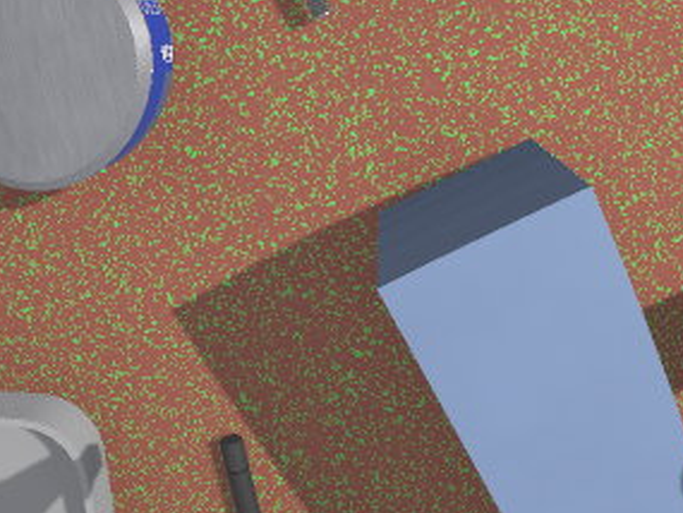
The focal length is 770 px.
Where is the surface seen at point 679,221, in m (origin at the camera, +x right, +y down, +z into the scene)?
(0.131, -0.017, 0.282)

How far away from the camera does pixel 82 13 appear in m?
0.24

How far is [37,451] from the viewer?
32.4 cm

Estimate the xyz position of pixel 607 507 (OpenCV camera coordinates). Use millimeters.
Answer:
(83, 77, 222)

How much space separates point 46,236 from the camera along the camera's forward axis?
0.974ft

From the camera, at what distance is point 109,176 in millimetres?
289

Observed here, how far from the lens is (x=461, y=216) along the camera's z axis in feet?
0.74

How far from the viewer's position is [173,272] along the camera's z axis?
299mm

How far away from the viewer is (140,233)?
29.5 cm

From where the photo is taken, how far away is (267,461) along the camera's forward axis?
1.057 feet

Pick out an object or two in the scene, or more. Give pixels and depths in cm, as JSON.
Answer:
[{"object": "can", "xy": [51, 68], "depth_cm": 24.3}, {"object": "block", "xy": [557, 379], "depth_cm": 21.0}]
